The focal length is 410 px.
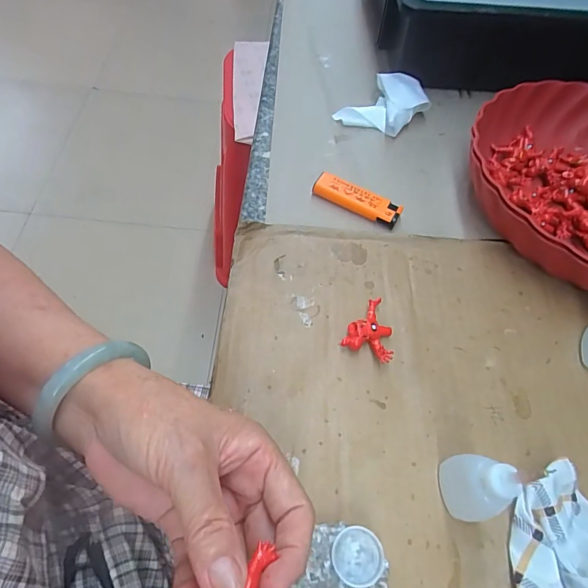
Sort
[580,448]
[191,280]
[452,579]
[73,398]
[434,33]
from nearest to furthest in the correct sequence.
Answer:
1. [73,398]
2. [452,579]
3. [580,448]
4. [434,33]
5. [191,280]

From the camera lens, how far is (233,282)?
12.62 inches

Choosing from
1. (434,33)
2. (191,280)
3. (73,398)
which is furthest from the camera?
(191,280)

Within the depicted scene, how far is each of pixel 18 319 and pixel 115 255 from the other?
4.023ft

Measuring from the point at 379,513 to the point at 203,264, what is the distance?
118.5 centimetres

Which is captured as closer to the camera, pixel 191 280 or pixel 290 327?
pixel 290 327

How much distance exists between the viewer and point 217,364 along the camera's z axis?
28.8 cm

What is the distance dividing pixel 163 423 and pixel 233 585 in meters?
0.071

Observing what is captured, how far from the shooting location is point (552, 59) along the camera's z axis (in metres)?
0.448

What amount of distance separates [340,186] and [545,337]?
0.207 meters

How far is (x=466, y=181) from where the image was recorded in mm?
394

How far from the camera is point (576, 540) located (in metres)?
0.243

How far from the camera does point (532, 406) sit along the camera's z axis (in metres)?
0.289

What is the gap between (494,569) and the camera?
0.787 feet

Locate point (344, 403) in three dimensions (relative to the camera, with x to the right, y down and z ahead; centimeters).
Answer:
(3.4, 7.4, 27.9)

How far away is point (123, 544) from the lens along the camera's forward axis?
0.272 meters

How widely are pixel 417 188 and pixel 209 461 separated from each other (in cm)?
32.9

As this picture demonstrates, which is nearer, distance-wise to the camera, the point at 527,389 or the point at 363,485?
the point at 363,485

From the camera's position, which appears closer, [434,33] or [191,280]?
[434,33]

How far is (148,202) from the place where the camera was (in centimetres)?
203.7

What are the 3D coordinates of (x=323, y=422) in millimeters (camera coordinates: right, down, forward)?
(20, 84, 272)

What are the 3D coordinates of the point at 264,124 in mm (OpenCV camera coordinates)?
(-30, -175, 426)

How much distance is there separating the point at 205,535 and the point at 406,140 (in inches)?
15.69
